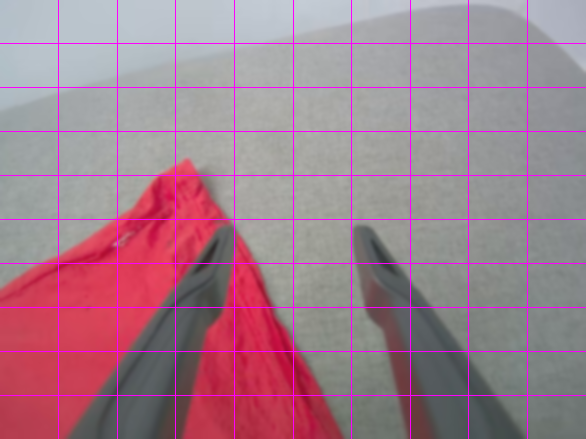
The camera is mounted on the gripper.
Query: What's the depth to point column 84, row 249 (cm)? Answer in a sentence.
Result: Along the camera's viewing axis, point column 84, row 249 is 22.8 centimeters out.
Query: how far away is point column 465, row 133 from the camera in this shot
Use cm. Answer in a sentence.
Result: Measured from the camera, point column 465, row 133 is 23.3 centimeters away.
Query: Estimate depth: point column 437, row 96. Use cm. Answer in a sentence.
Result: The range from the camera to point column 437, row 96 is 25.9 centimeters.
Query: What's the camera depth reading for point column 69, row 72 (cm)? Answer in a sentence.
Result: Point column 69, row 72 appears at a camera distance of 56.3 centimeters.
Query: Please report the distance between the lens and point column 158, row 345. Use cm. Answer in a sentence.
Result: Point column 158, row 345 appears at a camera distance of 6.5 centimeters.
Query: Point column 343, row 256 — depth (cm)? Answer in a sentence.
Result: Measured from the camera, point column 343, row 256 is 19.7 centimeters away.
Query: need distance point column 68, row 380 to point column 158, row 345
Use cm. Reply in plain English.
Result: Straight-line distance, point column 68, row 380 to point column 158, row 345: 17.8 centimeters.
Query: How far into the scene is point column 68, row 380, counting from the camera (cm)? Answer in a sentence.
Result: Measured from the camera, point column 68, row 380 is 18.1 centimeters away.
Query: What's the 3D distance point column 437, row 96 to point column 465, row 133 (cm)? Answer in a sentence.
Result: In the real scene, point column 437, row 96 and point column 465, row 133 are separated by 4.9 centimeters, point to point.
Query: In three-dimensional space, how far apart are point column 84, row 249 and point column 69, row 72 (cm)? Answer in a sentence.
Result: The distance from point column 84, row 249 to point column 69, row 72 is 53.7 centimeters.
